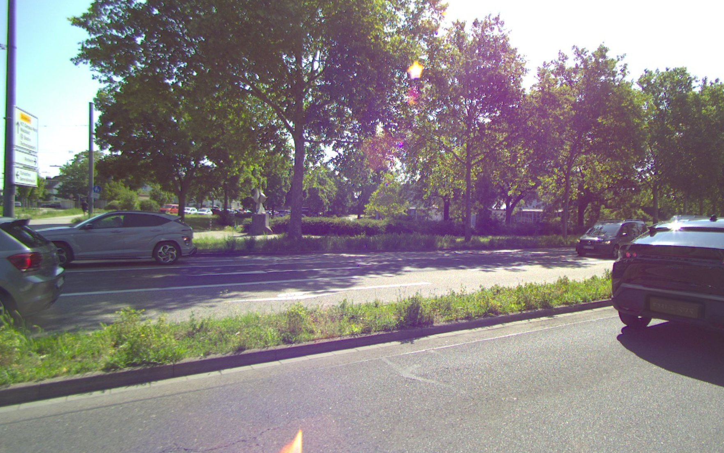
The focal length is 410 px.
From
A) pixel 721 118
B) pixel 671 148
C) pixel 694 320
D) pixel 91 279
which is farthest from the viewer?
pixel 671 148

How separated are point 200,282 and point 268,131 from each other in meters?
10.6

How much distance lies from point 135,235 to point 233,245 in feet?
16.5

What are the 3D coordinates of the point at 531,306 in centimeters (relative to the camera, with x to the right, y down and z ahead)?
(283, 127, 668)

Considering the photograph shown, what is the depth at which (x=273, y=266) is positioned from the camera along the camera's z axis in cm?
1172

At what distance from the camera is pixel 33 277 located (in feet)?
16.6

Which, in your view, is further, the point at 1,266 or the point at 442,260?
the point at 442,260

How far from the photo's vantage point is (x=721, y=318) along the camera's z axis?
4.15 meters

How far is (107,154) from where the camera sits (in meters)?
31.1

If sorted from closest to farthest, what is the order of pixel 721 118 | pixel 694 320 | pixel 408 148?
pixel 694 320 < pixel 408 148 < pixel 721 118

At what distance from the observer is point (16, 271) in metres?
4.96

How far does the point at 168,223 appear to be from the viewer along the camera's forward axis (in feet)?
40.5

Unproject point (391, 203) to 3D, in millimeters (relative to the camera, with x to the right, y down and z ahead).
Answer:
(4873, -3713, 67136)

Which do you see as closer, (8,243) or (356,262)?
(8,243)

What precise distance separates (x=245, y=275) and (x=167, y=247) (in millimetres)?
3936

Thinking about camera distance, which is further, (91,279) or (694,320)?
(91,279)

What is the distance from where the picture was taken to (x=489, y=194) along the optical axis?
40445mm

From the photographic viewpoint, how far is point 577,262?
14929 millimetres

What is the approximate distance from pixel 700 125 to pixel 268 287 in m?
45.0

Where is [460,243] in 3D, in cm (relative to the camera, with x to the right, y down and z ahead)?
(553, 93, 2263)

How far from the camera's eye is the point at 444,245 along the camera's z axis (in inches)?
863

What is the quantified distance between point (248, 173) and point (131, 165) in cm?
892

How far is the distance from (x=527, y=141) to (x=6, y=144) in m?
23.9
